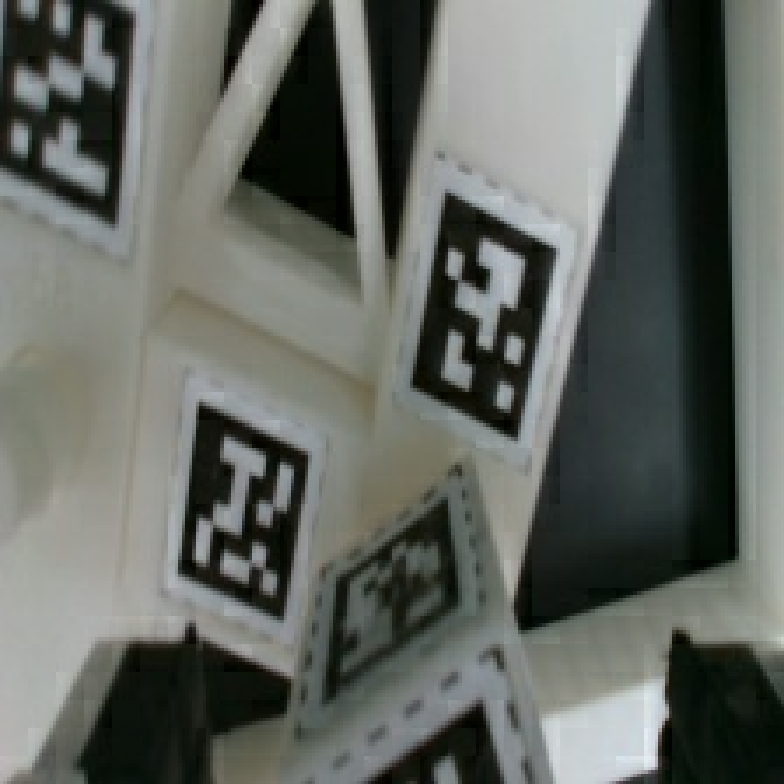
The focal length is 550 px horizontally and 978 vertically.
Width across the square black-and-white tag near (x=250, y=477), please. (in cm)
2.4

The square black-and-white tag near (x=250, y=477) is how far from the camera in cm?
9.7

